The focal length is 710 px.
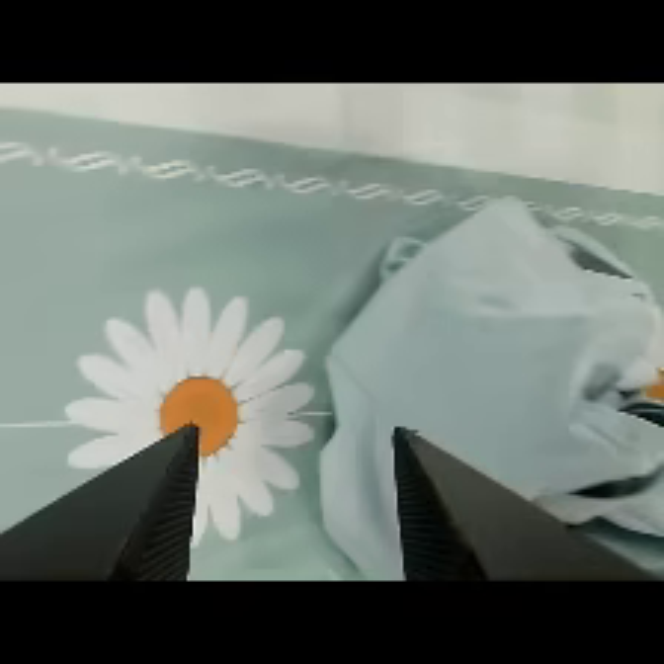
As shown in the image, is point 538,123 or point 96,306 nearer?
point 96,306

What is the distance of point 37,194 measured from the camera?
0.966 ft

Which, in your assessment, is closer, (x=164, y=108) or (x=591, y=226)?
(x=164, y=108)

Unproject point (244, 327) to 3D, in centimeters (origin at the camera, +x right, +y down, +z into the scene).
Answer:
(-3.1, -0.7, 33.7)

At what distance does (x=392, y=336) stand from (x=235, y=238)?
0.297 feet

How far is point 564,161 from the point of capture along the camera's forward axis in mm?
425

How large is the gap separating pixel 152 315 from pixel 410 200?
0.151 m

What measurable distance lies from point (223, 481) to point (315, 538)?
59mm

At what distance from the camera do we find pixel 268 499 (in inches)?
13.59

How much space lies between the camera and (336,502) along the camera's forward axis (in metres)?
0.360

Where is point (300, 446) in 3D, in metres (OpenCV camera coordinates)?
(-0.004, 0.051, 0.352)

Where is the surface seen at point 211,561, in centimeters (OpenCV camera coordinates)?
(-4.6, 10.3, 33.4)

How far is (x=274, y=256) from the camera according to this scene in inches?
13.51

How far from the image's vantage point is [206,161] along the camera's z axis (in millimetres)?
327

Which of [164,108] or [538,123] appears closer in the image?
[164,108]

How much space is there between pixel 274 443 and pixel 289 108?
163mm

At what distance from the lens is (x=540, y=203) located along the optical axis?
1.371 ft

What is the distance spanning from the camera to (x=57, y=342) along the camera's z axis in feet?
0.983

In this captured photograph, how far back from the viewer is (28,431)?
29.5 cm

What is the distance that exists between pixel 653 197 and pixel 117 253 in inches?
13.58

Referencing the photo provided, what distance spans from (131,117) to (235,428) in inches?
5.82
